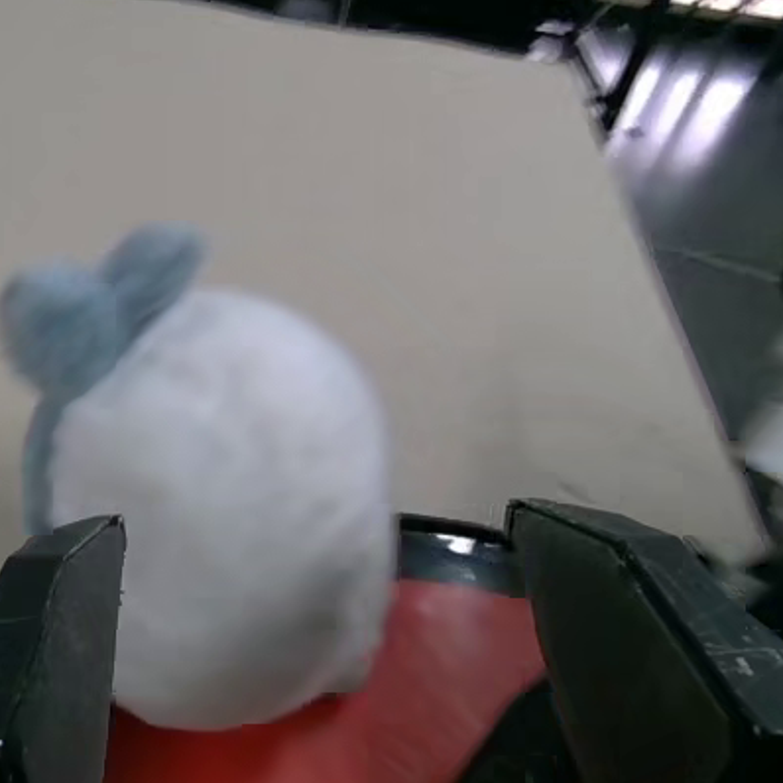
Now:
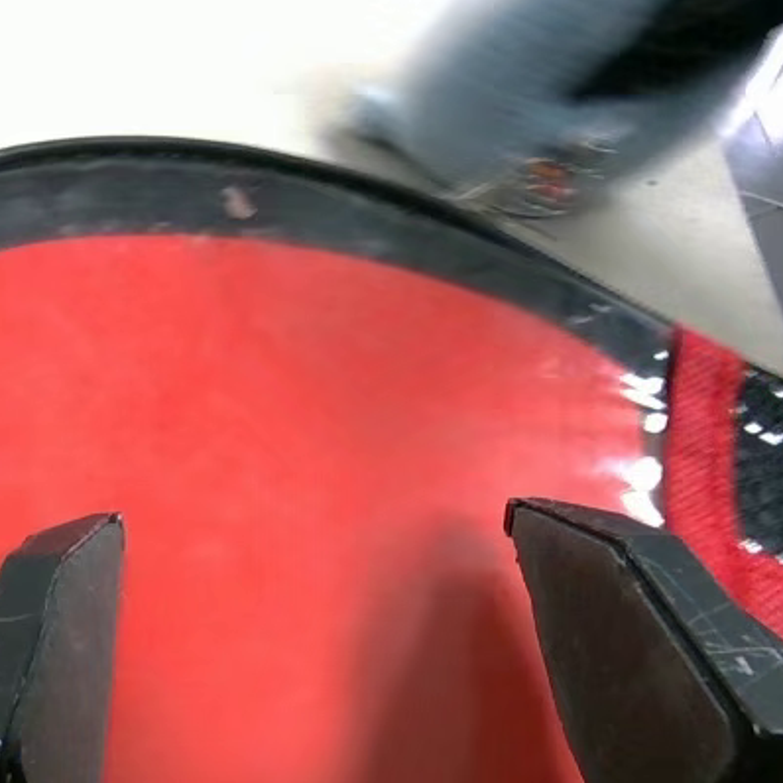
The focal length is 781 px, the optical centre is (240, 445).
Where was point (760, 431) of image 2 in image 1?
hidden
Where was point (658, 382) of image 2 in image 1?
hidden
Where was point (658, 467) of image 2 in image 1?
hidden
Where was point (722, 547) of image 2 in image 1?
hidden
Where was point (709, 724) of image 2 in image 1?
on the gripper
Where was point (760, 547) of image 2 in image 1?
hidden
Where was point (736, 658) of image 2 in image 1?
on the gripper
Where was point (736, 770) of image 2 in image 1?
on the gripper
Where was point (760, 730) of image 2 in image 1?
on the gripper
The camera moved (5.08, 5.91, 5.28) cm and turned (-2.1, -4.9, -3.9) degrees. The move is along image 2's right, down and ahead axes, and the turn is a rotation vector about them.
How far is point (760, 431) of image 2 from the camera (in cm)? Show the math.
Match in image 1: hidden, so can't triangulate
Depth by eye ≈ 14.3 cm
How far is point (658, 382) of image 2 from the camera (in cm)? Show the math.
Match in image 1: hidden, so can't triangulate
Depth by eye ≈ 14.8 cm
